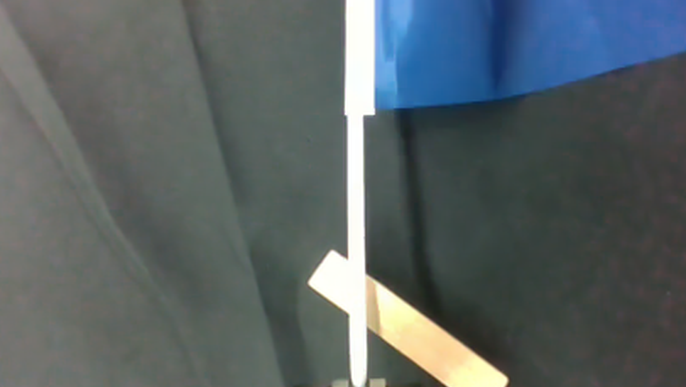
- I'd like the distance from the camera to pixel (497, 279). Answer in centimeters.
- about 28.3 cm
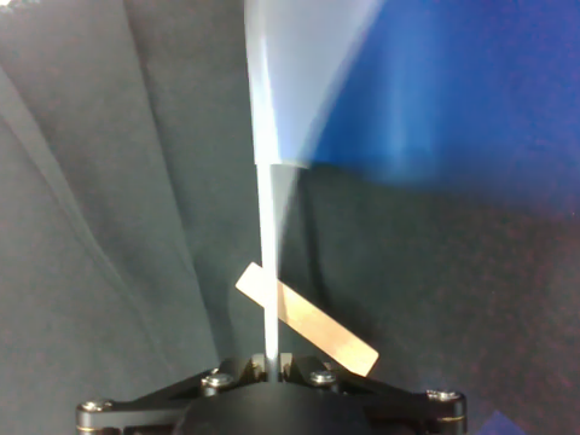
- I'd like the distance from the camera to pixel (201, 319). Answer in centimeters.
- about 28.7 cm
